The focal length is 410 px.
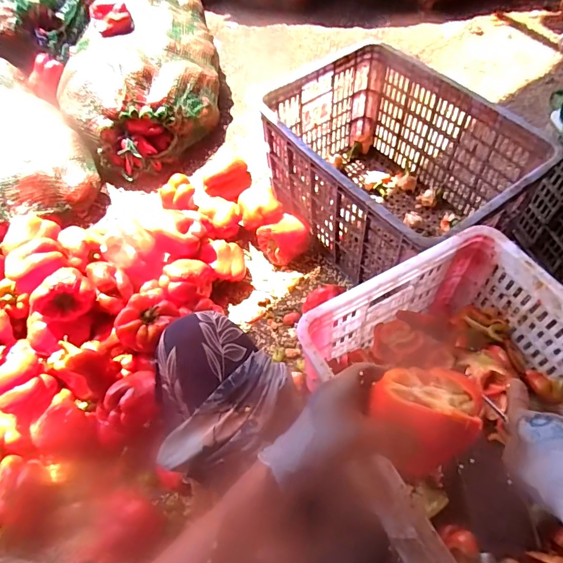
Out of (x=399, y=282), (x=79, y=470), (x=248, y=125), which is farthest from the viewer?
(x=248, y=125)

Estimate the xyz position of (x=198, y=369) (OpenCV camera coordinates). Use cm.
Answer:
(-8.6, 9.2, 42.2)

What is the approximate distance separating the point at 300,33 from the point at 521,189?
3.957 ft

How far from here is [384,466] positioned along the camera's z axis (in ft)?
1.514

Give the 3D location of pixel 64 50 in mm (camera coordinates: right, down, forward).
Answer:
(-652, -692, 1264)

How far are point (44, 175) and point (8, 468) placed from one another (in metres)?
0.673

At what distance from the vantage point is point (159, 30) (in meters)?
1.231

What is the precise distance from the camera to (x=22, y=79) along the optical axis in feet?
4.032

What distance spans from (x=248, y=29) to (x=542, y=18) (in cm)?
109.9

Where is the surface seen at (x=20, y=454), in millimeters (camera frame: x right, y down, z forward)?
(-495, 328, 764)

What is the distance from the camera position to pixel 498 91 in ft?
4.267

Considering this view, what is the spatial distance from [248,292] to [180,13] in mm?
961

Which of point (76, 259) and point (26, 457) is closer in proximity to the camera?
point (26, 457)

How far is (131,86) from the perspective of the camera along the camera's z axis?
1.101 m

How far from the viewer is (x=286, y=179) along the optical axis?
38.42 inches

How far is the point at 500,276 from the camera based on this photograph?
659mm

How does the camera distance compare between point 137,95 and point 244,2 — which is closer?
point 137,95

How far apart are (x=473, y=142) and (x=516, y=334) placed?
449mm

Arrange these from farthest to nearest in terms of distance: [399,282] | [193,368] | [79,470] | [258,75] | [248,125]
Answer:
1. [258,75]
2. [248,125]
3. [79,470]
4. [399,282]
5. [193,368]

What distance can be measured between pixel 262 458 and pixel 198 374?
0.110 meters

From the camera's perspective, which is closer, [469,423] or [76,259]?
[469,423]

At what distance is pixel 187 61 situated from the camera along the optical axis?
1.202 m

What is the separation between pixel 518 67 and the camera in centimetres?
135.9
